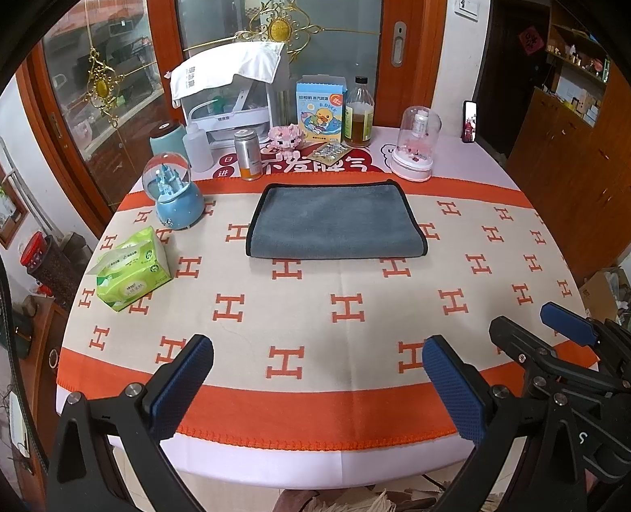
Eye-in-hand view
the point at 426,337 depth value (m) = 0.31
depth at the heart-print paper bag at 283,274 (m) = No heart-print paper bag visible.
